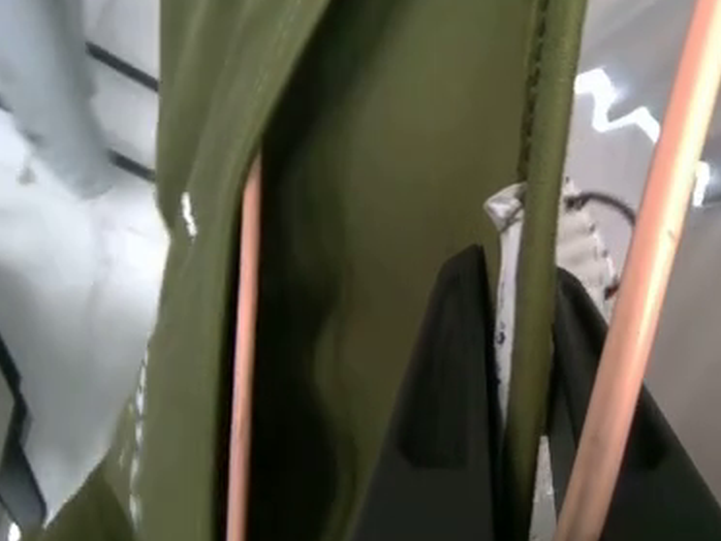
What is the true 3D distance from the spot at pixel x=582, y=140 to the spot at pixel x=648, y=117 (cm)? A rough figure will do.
Around 18 centimeters.
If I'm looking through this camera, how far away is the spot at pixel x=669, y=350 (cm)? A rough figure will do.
Around 131 centimeters.
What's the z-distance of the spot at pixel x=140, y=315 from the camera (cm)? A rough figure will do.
Around 104 centimeters.
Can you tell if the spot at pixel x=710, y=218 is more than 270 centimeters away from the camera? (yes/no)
No.
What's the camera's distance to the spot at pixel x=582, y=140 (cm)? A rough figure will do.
Around 147 centimeters.
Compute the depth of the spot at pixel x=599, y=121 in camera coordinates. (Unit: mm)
Around 1509 millimeters.
